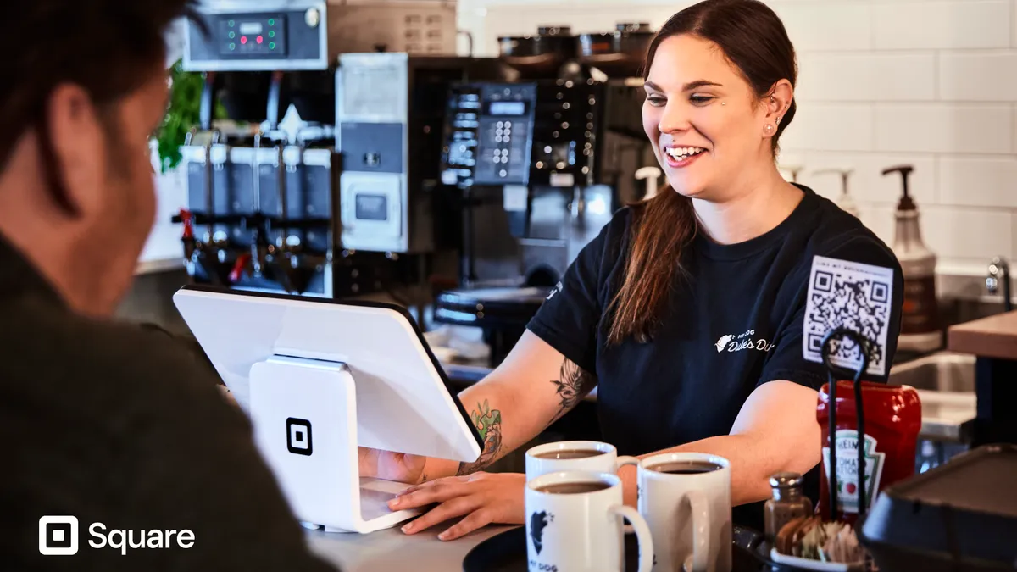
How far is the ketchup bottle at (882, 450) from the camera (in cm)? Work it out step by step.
Opposite edges: (850, 380), (850, 522)
Real size ≈ 13.2 cm
Size in the image = 522 − 380 = 142 px
Focal length ≈ 1260 px
Distance = focal length × real size ÷ size in the image = 1260 × 13.2 ÷ 142 = 117.1 cm
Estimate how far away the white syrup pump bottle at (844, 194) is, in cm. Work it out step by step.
Opposite edges: (851, 168), (852, 215)
Real size ≈ 11.3 cm
Size in the image = √((852 − 851)² + (215 − 168)²) = 47 px
Distance = focal length × real size ÷ size in the image = 1260 × 11.3 ÷ 47 = 302.9 cm
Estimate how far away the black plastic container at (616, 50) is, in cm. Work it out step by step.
Opposite edges: (578, 37), (654, 37)
Real size ≈ 18.8 cm
Size in the image = 654 − 578 = 76 px
Distance = focal length × real size ÷ size in the image = 1260 × 18.8 ÷ 76 = 311.7 cm
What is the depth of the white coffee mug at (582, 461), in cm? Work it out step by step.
Opposite edges: (525, 467), (636, 457)
Real size ≈ 11.0 cm
Size in the image = √((636 − 525)² + (467 − 457)²) = 111 px
Distance = focal length × real size ÷ size in the image = 1260 × 11.0 ÷ 111 = 124.9 cm
